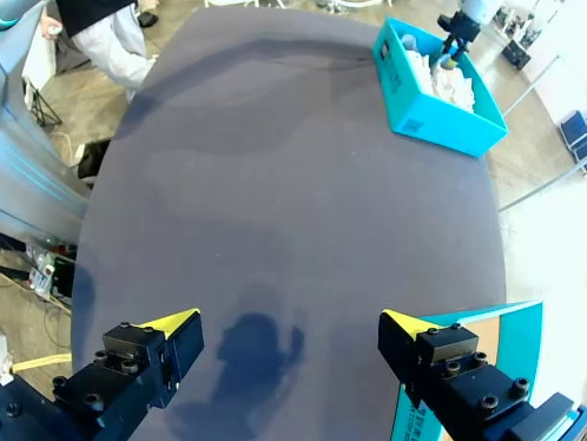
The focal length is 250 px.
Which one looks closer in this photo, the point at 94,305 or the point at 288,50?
the point at 94,305

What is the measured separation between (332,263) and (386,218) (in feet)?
0.458

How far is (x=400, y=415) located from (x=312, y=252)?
35.8 centimetres

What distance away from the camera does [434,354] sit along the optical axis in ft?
0.211

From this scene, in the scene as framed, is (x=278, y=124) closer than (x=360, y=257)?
No

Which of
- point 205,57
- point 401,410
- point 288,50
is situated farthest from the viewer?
point 288,50

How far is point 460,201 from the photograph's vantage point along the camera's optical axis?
0.495 m

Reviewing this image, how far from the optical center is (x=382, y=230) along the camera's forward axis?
1.458 ft

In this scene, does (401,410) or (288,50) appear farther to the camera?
(288,50)

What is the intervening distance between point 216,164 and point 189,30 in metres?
0.581

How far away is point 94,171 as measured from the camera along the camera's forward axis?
82.0 cm

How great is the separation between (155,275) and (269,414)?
306 millimetres

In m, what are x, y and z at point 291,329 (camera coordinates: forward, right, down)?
(0.373, -0.003, 0.175)

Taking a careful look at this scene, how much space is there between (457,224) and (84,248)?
0.794 metres

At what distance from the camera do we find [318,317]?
15.10 inches

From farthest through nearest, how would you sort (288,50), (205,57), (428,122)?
(288,50) → (205,57) → (428,122)

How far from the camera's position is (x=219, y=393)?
1.060ft

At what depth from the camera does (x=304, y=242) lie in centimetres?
42.0

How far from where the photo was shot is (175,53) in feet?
1.778

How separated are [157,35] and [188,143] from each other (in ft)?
7.768

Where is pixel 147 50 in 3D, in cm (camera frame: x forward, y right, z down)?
(158.8, -133.3, -157.5)

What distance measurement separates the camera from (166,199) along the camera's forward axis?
0.412m

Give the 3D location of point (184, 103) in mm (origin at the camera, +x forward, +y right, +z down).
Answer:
(484, -249, -269)
